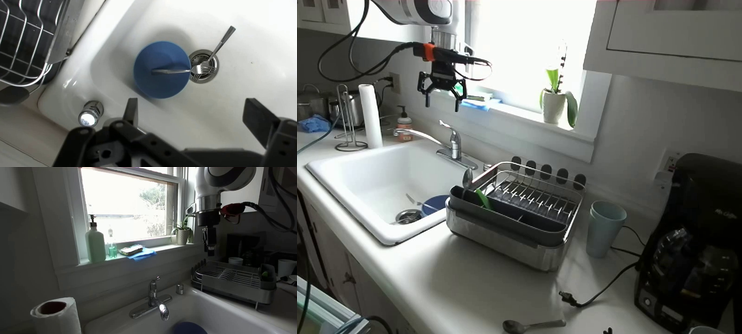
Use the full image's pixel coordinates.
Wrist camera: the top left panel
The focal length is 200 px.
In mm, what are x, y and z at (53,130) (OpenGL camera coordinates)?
(-215, -107, -454)

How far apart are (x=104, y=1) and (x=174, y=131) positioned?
1.261 ft

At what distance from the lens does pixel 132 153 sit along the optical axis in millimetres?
94

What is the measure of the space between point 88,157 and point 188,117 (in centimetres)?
60.3

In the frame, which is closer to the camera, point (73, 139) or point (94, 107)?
point (73, 139)

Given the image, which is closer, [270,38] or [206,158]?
[206,158]

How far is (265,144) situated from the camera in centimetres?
13.0

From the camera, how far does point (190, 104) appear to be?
0.675m

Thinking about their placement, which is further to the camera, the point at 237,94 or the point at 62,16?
the point at 237,94

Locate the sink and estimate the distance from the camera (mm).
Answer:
(265, 74), 636 mm

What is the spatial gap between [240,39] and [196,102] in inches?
9.72

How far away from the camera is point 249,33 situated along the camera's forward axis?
59.4 cm

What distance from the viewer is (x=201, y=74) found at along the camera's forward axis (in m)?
0.648

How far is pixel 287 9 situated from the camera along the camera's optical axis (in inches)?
18.88

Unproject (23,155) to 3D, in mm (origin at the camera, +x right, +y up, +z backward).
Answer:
(-239, -138, -385)

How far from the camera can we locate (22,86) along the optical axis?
0.328 meters

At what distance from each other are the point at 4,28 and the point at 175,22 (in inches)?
16.76

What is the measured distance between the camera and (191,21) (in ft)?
1.965
